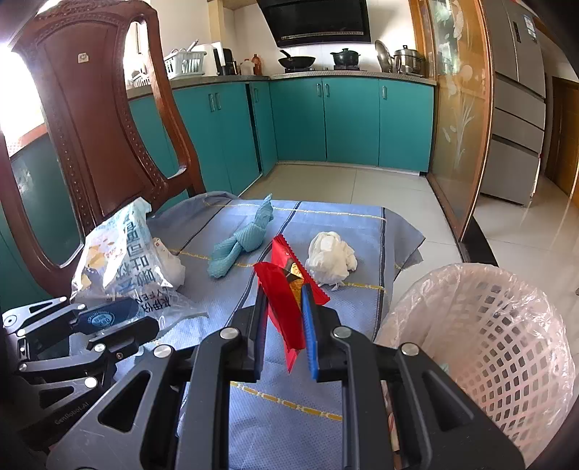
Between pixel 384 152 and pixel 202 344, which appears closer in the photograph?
pixel 202 344

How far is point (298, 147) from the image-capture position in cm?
173.6

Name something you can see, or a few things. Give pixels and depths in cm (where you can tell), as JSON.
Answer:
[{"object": "crumpled tissue", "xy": [331, 260], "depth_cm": 24.8}, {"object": "red wrapper", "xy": [280, 310], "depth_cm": 11.4}, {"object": "knotted blue cloth", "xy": [242, 242], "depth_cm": 32.1}, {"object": "lined white bin", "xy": [481, 343]}]

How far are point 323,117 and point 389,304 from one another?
63.81 inches

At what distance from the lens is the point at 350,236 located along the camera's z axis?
0.331 metres

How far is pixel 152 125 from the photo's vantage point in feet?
2.173

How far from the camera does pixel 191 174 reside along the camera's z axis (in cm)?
44.7

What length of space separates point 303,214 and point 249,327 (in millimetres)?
328

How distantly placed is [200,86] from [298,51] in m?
1.342

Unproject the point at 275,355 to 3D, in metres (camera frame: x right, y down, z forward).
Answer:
(-0.011, 0.118, 0.193)

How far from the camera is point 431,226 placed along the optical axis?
3.375ft

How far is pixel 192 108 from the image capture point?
0.846 m

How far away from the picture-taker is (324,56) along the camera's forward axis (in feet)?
4.998

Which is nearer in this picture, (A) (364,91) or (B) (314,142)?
(A) (364,91)

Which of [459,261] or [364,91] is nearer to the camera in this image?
[459,261]

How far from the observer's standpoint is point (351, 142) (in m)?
1.571

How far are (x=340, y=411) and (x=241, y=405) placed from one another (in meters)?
0.087

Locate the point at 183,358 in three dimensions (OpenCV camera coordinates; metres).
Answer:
(-0.039, 0.047, 0.068)
